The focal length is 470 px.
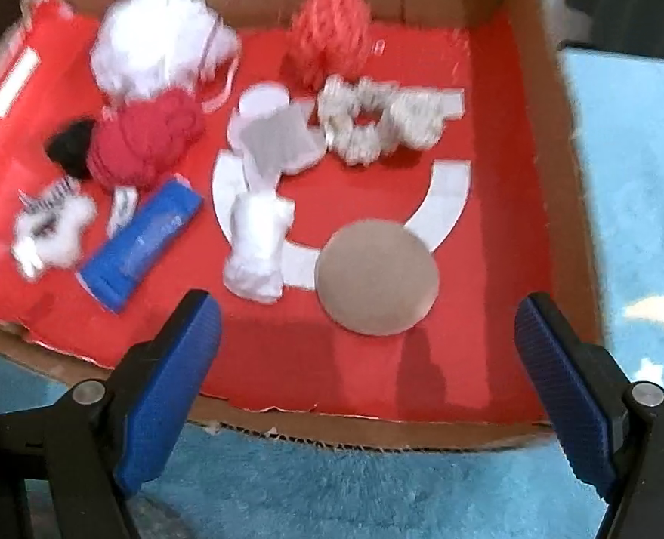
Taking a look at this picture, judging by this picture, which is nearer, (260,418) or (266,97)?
(260,418)

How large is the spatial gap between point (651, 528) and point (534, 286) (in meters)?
0.146

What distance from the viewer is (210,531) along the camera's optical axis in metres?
0.176

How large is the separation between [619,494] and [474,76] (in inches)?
10.09

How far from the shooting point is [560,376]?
8.6cm

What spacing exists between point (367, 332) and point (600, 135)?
180 mm

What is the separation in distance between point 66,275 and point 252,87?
0.163 m

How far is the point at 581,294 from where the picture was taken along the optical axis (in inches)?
5.36

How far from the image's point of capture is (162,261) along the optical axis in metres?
0.230

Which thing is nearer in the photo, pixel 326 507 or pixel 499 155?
pixel 326 507

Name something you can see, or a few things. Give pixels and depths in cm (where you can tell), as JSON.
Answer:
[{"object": "cream scrunchie", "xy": [381, 117]}, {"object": "white rolled cloth", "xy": [260, 245], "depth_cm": 20.4}, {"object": "see-through pouch", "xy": [279, 143]}, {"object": "open cardboard box", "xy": [551, 147], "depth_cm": 17.2}]

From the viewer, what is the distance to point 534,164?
19.7 centimetres

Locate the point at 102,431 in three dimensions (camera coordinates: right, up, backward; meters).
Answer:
(-0.041, -0.031, -0.074)

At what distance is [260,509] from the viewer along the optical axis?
0.586 feet

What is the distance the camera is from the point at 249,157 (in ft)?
0.799

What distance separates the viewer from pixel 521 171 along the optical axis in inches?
8.14

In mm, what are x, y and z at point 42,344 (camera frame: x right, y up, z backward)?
(-140, -43, -196)

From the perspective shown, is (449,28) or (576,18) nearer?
(449,28)
